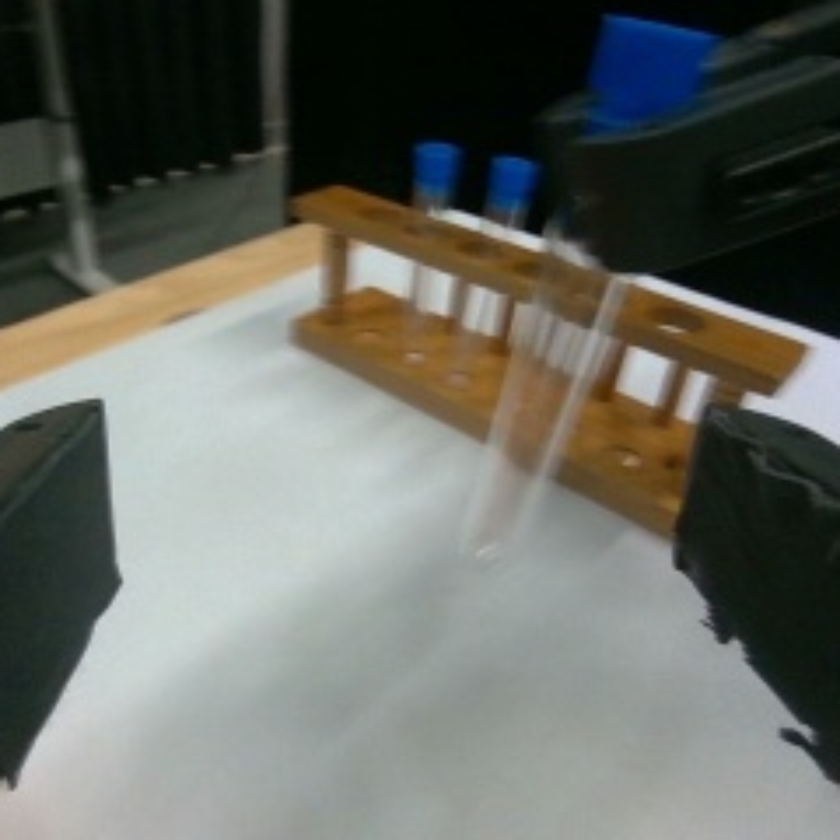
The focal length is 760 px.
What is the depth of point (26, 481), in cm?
8.0
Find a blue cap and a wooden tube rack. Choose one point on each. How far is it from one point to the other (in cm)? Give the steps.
Blue cap: pixel (649, 54), depth ≈ 11.7 cm
Wooden tube rack: pixel (628, 453), depth ≈ 34.1 cm
Gap in the image plane ≈ 11.3 cm
Depth gap = 34.1 - 11.7 = 22.4 cm
Total distance = sqrt(gap in the image plane^2 + depth gap^2) = sqrt(11.3^2 + 22.4^2) = 25.1 cm
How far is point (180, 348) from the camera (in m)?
0.43
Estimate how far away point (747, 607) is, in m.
0.08
